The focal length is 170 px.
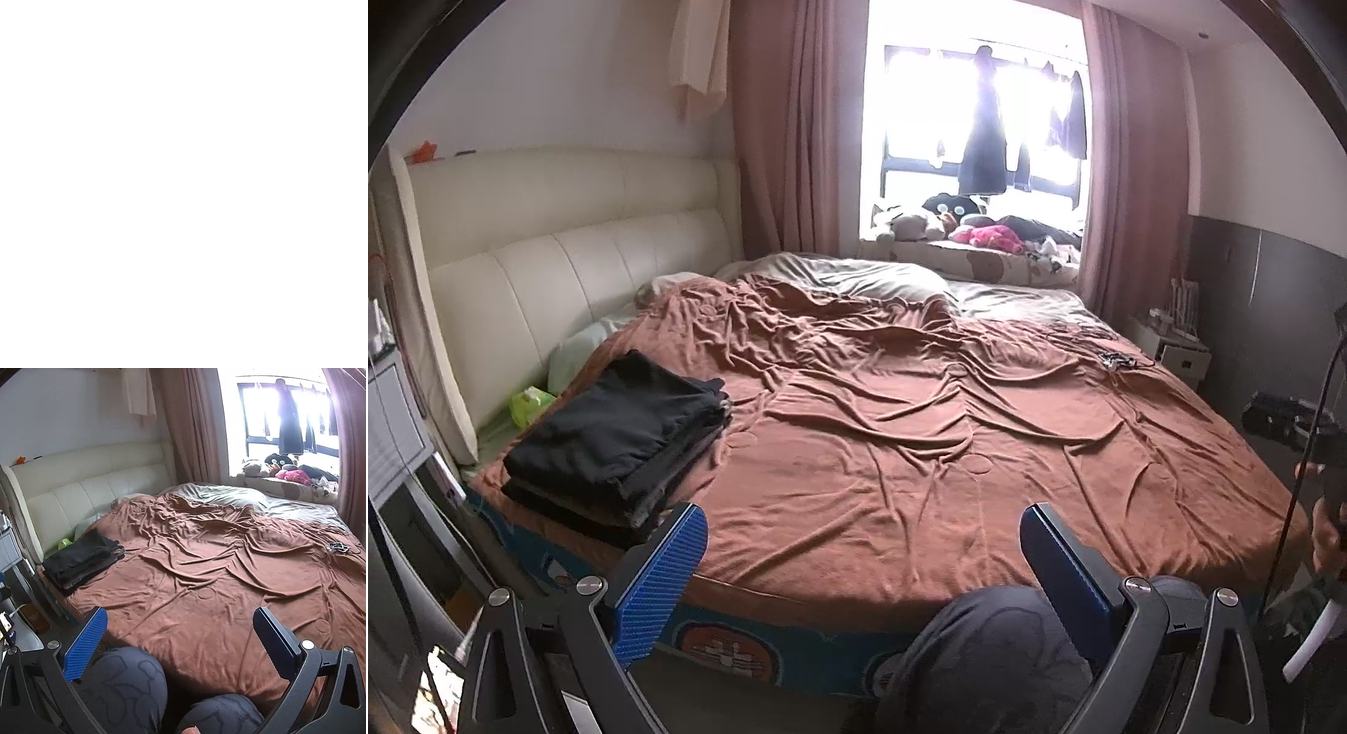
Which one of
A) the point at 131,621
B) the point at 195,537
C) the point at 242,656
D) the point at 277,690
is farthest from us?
the point at 195,537

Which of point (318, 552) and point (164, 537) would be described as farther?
point (164, 537)

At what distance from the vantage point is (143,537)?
0.743 m

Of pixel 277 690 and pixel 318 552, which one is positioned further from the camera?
pixel 318 552

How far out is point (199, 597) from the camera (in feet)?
1.332

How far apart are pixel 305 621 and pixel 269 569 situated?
0.203 metres

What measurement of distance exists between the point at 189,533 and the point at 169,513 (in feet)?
0.804

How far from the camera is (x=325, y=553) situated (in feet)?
1.493

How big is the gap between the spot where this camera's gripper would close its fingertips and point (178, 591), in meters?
0.303

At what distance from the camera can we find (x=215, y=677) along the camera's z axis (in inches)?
9.14

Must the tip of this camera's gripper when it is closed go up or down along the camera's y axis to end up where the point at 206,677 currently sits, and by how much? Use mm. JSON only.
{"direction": "down", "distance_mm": 166}

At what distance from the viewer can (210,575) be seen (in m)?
0.471

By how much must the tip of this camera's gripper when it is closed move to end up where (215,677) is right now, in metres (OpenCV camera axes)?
(0.054, 0.165, 0.104)

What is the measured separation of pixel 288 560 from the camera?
48.4 centimetres

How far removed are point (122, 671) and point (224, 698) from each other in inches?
6.04

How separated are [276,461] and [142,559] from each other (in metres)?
1.376

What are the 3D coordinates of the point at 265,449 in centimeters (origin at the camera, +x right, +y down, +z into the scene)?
(76.9, -95.5, 133.8)

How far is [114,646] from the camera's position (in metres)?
0.328

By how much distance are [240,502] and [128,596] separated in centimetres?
73.4

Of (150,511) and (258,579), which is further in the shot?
(150,511)

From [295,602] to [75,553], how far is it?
656mm

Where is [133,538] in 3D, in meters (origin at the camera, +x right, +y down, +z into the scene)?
(-0.209, -0.054, 0.734)

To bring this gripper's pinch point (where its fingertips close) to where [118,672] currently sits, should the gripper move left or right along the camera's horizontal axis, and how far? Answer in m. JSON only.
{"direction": "left", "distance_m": 0.095}

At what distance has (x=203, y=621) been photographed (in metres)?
0.340

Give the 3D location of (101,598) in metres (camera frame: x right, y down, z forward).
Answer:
(-0.216, 0.126, 0.422)

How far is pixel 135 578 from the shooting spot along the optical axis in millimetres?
494

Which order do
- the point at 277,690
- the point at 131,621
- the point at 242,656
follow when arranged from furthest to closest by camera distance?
the point at 131,621
the point at 242,656
the point at 277,690
